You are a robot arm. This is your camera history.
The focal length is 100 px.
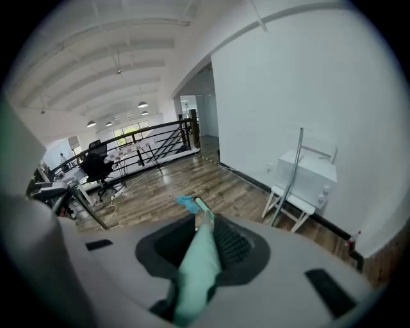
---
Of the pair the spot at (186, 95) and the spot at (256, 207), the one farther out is the spot at (186, 95).
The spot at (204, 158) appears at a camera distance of 8 ft.
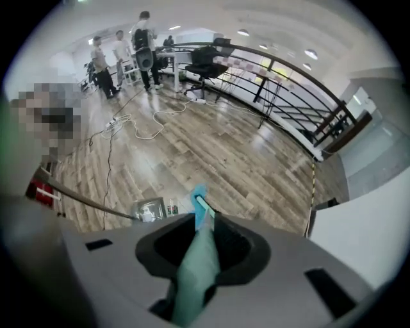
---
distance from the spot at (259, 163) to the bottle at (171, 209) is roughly 3 ft
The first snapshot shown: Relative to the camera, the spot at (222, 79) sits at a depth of 4 ft.
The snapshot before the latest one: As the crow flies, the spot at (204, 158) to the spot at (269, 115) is 6 ft.
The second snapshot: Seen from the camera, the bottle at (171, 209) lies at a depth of 2 ft.
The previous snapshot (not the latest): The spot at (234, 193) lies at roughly 4 ft from the camera.
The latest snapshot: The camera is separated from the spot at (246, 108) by 5 ft.
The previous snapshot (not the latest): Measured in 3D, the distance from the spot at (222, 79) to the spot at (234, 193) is 6 ft.
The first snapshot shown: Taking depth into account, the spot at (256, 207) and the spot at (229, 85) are 6 ft apart.
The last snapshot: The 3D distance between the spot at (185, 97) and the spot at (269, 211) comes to 7 ft.
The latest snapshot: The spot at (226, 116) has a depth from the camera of 4 ft.
